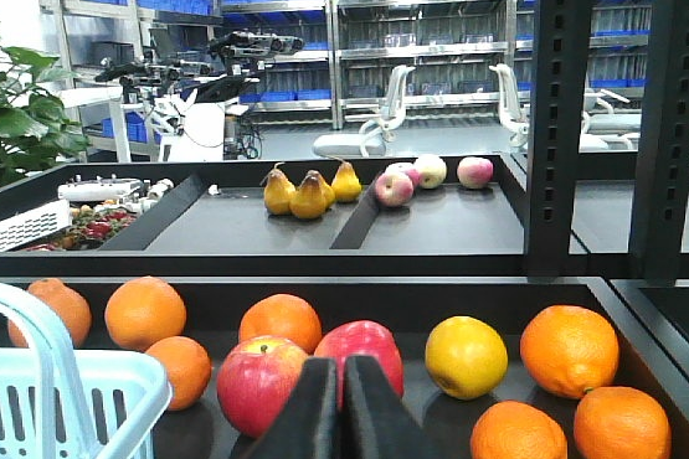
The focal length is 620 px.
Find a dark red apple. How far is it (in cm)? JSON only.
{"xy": [260, 372], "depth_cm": 55.5}
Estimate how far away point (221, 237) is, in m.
1.182
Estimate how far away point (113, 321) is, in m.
0.720
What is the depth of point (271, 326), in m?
0.651
